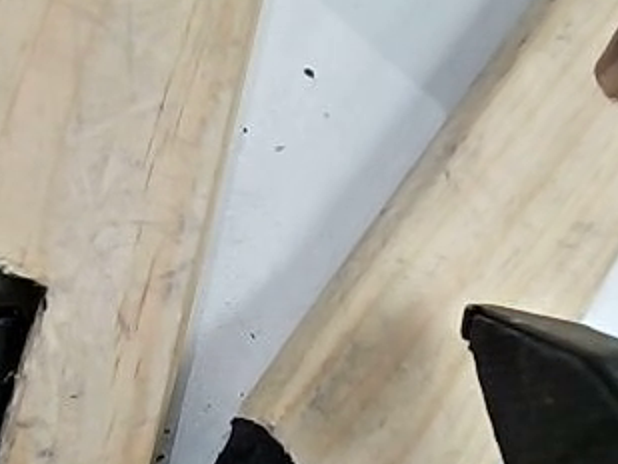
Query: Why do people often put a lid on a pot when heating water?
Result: A lid keeps the heat in, so the water boils sooner.
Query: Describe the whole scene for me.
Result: Two pale wooden pieces lie at an angle to each other, with a white surface showing between them. Small dark specks are scattered on the white surface. Black objects show at the left edge, the bottom and the lower right, and a bit of something brown is at the upper right edge.
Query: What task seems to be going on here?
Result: Possibly handling or assembling wooden pieces
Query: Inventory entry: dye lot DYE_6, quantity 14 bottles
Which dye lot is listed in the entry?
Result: The dye lot listed is DYE_6.
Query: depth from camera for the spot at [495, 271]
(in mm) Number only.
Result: 113
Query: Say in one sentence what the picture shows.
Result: It is a close-up of two light-coloured wooden pieces over a speckled white surface, with some black parts around the edges.
